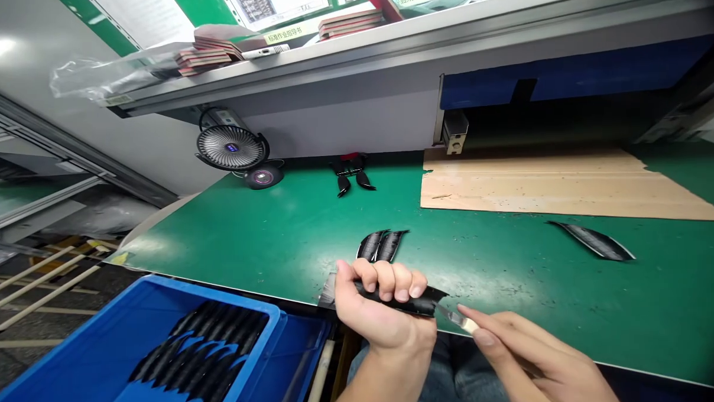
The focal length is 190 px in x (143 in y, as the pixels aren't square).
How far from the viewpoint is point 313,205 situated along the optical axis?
1.811 ft

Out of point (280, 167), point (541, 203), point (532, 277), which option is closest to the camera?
point (532, 277)

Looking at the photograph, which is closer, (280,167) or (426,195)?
(426,195)

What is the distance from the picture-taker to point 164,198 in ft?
5.44

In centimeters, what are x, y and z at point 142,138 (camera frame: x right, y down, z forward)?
(-174.5, -68.0, 158.2)

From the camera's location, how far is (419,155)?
0.63 m

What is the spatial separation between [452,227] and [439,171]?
247 mm

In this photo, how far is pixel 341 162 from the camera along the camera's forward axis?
0.70 metres

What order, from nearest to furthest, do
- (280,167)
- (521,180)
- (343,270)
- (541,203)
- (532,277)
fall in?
(343,270) < (532,277) < (541,203) < (521,180) < (280,167)

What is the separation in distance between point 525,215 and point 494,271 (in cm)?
18.6

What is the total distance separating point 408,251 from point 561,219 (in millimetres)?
317

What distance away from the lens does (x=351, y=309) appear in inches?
6.46

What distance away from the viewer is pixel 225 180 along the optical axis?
793mm

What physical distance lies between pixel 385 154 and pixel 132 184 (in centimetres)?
219.5

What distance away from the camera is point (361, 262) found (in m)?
0.21

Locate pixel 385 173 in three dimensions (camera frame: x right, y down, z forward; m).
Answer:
(0.090, -0.115, 0.587)

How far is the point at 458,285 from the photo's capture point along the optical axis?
0.31 metres

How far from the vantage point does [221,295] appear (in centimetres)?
40.0

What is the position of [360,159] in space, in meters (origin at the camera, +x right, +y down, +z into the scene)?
(0.014, -0.203, 0.686)

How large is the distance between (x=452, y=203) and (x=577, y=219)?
227 millimetres

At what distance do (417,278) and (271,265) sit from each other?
13.72 inches

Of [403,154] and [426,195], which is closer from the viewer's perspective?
[426,195]

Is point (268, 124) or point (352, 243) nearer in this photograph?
point (352, 243)
